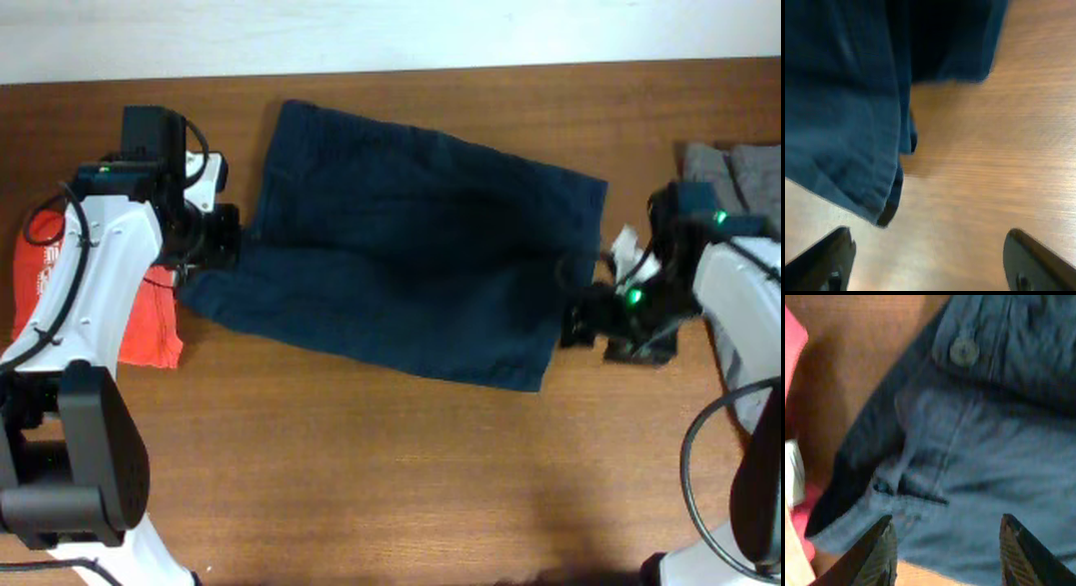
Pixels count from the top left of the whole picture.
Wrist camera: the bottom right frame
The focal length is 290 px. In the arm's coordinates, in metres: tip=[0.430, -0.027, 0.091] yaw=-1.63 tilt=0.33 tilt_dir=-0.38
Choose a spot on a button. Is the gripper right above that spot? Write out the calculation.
Button: pixel (964, 350)
Spot straight below the gripper: (934, 457)
Gap right in the image: about 0.020 m
Gap up in the image: about 0.069 m
Image right, in the arm's axes = (cos(yaw), sin(yaw)) = (cos(-1.63), sin(-1.63)) = (-0.059, -0.998)
Image up, in the arm's axes = (-sin(yaw), cos(yaw)) = (0.998, -0.059)
Move = gap right * image right + gap up * image up = 0.020 * (-0.059, -0.998) + 0.069 * (0.998, -0.059) = (0.068, -0.024) m
New position = tip + move = (0.430, -0.027) + (0.068, -0.024) = (0.498, -0.051) m
Distance to move = sqrt(0.068^2 + (-0.024)^2) = 0.072 m
Lined up (within 0.02 m)? 0.072 >= 0.02, so no
